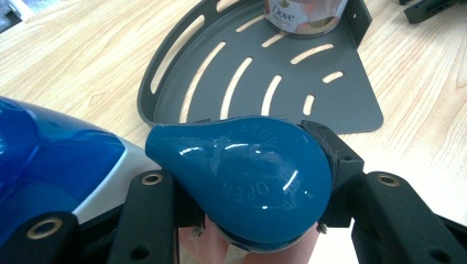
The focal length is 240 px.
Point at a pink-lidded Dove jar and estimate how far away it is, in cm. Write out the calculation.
Position in the image: (304, 19)
Endpoints: (265, 19), (339, 19)
Size in the image = 339 - 265 = 74 px
Physical size ≈ 8.2 cm
Distance = focal length * physical size / size in the image = 240 * 8.2 / 74 = 26.6 cm
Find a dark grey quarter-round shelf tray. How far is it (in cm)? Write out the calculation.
Position in the image: (229, 92)
Endpoints: (149, 66), (362, 66)
Size in the image = 362 - 149 = 213 px
Physical size ≈ 22.0 cm
Distance = focal length * physical size / size in the image = 240 * 22.0 / 213 = 24.8 cm
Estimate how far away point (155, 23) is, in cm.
30.6
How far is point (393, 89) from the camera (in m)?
0.242
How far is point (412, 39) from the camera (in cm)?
27.1
